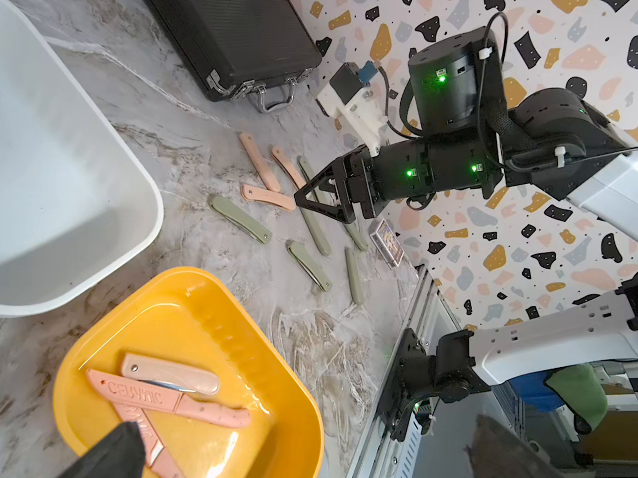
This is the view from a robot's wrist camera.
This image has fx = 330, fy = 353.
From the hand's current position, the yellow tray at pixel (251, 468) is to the left.
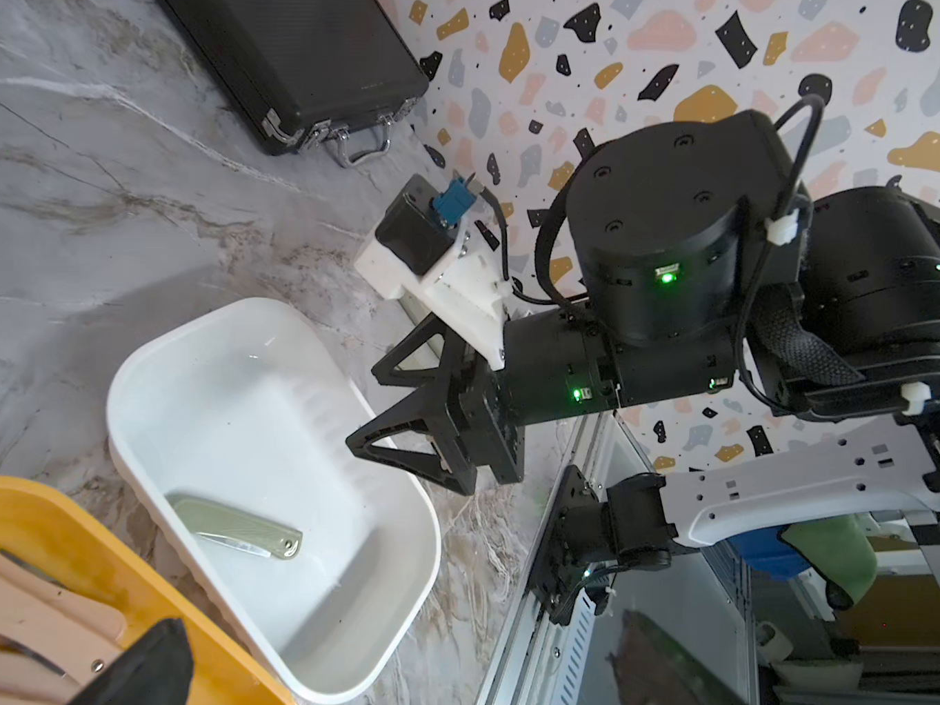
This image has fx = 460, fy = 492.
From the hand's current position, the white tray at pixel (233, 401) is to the left.
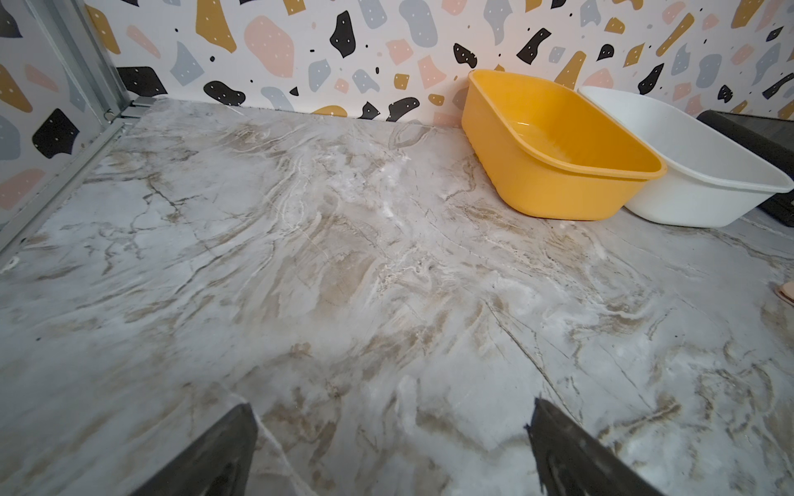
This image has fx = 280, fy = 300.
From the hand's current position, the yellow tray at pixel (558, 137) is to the right.
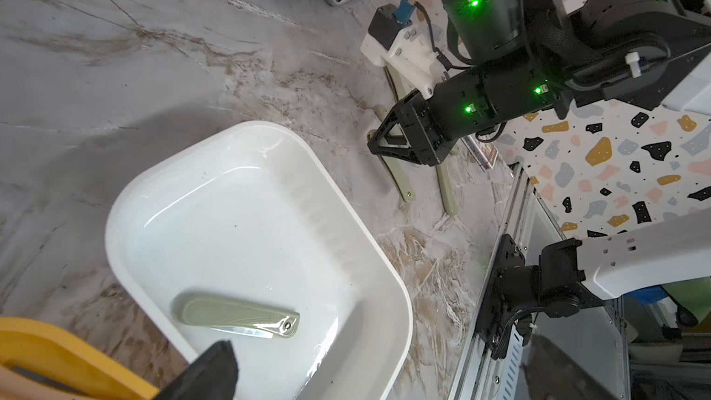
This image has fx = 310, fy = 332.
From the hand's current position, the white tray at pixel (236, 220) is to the left.
